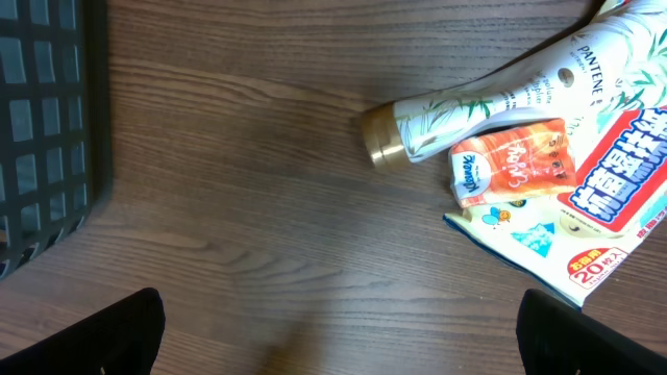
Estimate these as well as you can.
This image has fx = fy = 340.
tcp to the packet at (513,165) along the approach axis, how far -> 0.146 m
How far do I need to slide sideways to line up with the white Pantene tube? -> Right by 0.157 m
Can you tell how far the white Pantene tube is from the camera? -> 0.199 m
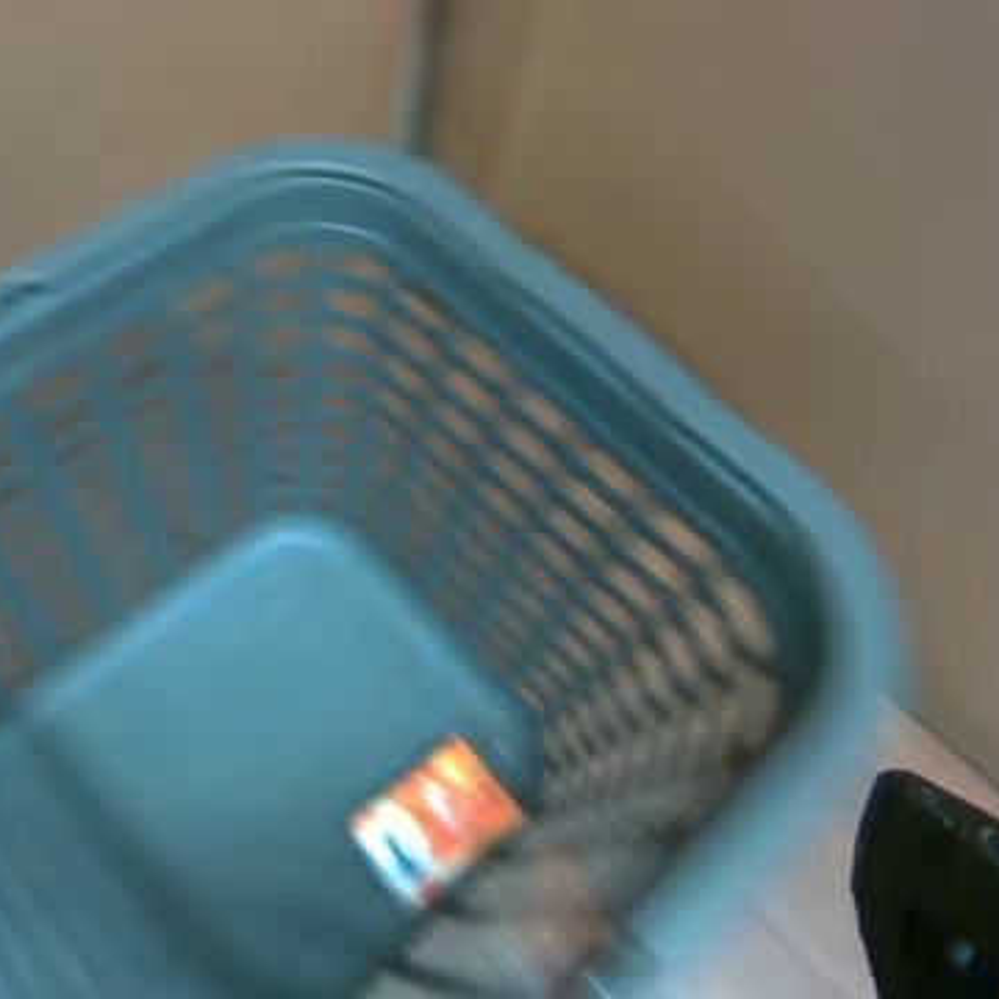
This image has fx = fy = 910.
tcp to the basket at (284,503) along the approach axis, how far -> 0.402 m
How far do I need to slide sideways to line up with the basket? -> Left by 0.050 m
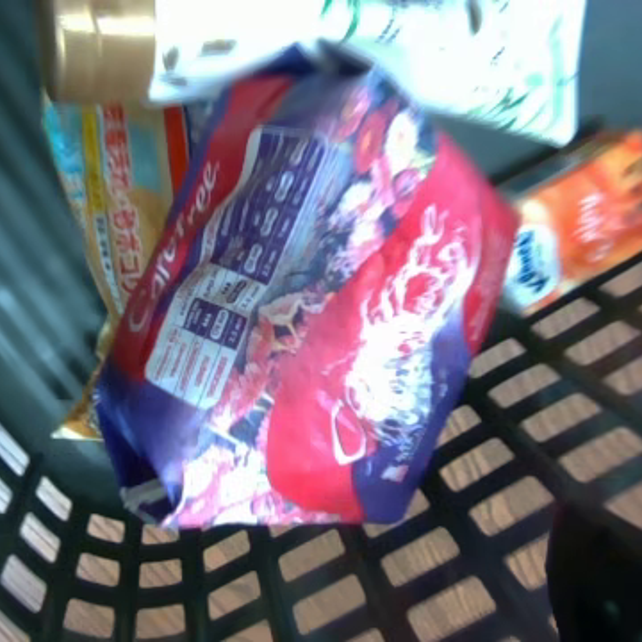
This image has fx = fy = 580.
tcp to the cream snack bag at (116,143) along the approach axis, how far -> 0.124 m
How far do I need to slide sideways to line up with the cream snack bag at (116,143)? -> Left by 0.045 m
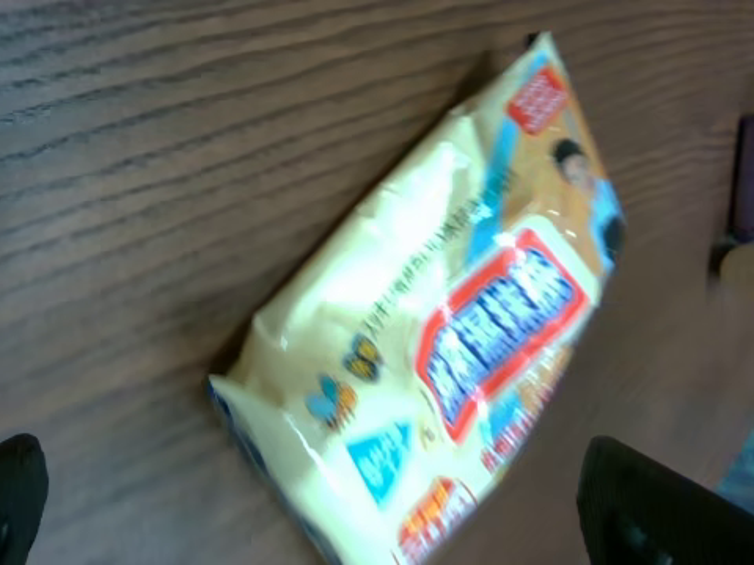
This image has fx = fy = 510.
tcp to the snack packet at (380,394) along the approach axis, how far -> 0.065 m
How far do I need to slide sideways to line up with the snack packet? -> Right by 0.027 m
